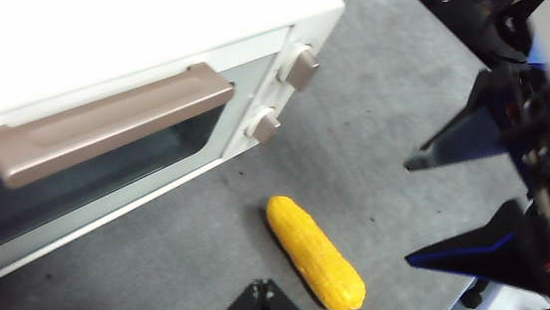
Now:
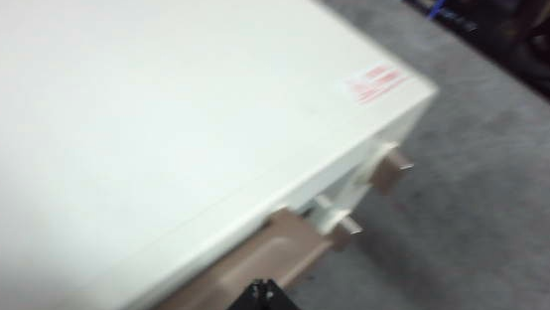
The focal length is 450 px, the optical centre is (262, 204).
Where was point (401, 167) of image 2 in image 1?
[312, 65]
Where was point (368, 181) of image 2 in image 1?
[288, 79]
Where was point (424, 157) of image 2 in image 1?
[360, 93]
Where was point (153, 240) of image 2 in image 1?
[98, 54]
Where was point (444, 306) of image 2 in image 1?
[350, 209]
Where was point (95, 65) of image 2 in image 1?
out of view
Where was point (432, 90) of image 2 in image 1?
[341, 4]
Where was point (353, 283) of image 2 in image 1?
[278, 182]
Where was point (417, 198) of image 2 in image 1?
[347, 125]
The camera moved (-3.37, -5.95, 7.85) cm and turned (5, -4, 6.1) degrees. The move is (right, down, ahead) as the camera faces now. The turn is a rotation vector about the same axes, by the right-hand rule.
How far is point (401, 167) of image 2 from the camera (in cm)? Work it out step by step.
Match in image 1: (312, 65)
Lens distortion: small
Corrected for the turn = (312, 65) rotated by (-5, 4, -6.1) degrees = (330, 100)
Parallax in x = 330 - 401 = -71 px
Pixels from centre = 330 - 262 = 68 px
Depth = (focal length · move right - pixels from centre · move ahead) / parallax = (450 · (-3.37) - 68 · 7.85) / (-71) = (-1516.5 - 533.8) / (-71) = -2050.3 / (-71) = 28.9 cm
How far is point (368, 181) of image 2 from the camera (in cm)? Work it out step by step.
Match in image 1: (288, 79)
Lens distortion: small
Corrected for the turn = (288, 79) rotated by (-5, 4, -6.1) degrees = (308, 116)
Parallax in y = 116 - 181 = -65 px
Pixels from centre = 116 - 204 = -88 px
Depth = (focal length · move down - pixels from centre · move ahead) / parallax = (450 · (-5.95) - (-88) · 7.85) / (-65) = (-2677.5 - (-690.8)) / (-65) = -1986.7 / (-65) = 30.6 cm
